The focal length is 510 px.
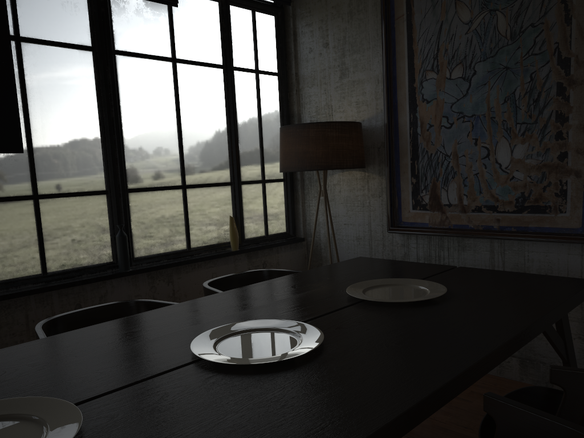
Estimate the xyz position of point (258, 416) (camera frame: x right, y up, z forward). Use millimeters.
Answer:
(-95, -508, 1421)

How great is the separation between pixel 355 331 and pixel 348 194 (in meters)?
2.78

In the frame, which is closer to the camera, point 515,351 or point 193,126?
point 515,351

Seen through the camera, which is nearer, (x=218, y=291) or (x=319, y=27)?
(x=218, y=291)

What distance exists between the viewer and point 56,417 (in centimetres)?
144

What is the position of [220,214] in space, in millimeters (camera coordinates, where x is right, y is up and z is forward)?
(-646, 191, 4564)

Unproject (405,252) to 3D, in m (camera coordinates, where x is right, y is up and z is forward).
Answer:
(0.99, -0.15, 4.42)

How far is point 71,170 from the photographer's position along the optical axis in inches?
142

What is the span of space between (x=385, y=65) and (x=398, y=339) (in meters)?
2.85

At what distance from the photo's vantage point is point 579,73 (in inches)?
128

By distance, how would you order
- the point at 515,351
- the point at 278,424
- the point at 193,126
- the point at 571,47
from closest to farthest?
1. the point at 278,424
2. the point at 515,351
3. the point at 571,47
4. the point at 193,126

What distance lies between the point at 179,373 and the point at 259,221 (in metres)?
3.21

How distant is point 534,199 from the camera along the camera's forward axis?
3555mm

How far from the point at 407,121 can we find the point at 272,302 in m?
2.26

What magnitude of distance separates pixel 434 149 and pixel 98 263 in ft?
9.01

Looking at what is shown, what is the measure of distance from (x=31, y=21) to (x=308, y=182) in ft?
8.96

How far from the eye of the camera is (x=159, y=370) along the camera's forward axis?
1792mm

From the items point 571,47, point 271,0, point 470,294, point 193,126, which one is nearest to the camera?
point 470,294

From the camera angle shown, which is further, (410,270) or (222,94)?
(222,94)

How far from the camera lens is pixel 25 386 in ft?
5.64

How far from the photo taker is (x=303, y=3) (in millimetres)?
4871

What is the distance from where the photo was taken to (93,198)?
12.2 ft

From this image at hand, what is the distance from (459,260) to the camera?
4.07 metres
